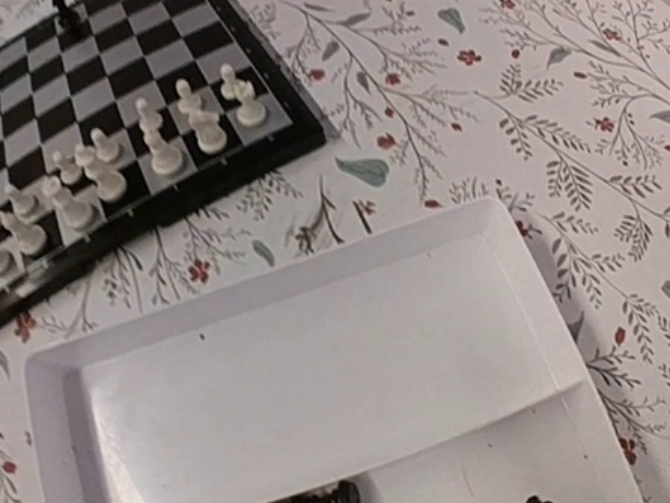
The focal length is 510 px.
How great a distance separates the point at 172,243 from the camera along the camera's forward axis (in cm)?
29.6

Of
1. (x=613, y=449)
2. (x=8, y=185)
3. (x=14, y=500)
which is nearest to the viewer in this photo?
(x=613, y=449)

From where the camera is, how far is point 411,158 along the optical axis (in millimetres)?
307

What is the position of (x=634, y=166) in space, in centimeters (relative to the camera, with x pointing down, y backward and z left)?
(-5.8, -29.4, -19.5)

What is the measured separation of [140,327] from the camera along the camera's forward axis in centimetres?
25.6

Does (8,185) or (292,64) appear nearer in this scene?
(8,185)

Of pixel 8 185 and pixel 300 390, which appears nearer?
pixel 300 390

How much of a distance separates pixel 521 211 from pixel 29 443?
31.9 centimetres

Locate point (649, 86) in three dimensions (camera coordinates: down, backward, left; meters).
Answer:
(-0.127, -0.324, -0.235)

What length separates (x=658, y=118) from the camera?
1.019 feet

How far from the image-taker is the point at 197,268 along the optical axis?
287 millimetres

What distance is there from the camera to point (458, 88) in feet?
1.086

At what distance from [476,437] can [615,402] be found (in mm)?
78

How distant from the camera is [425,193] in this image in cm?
29.5

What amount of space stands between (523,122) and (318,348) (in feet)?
0.642

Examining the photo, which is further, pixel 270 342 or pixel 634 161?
pixel 634 161

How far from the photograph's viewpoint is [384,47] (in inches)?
13.89

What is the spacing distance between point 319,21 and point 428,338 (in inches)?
10.13

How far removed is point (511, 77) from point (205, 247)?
23.5 cm

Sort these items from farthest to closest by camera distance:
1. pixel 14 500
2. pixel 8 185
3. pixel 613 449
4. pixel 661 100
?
pixel 661 100, pixel 8 185, pixel 14 500, pixel 613 449

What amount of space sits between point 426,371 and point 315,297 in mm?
70

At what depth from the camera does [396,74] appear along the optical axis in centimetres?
34.0

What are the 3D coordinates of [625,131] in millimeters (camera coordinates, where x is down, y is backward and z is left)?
(-84, -306, -198)
